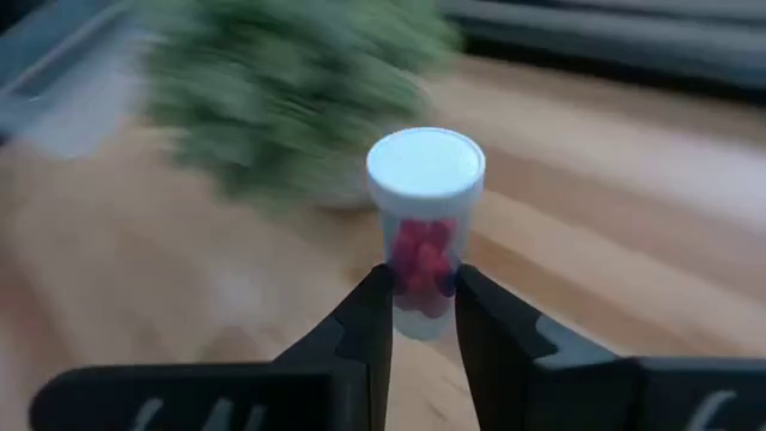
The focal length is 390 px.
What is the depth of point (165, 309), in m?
0.24
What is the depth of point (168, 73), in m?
0.15
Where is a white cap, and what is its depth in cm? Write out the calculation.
Pixel: (426, 159)
Endpoints: (367, 177), (484, 169)
Span in the image = sqrt((484 - 367)^2 + (177 - 169)^2) = 117 px
Physical span ≈ 2.4 cm
Distance from the camera = focal length * physical span / span in the image = 390 * 2.4 / 117 = 8.0 cm
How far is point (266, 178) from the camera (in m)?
0.17
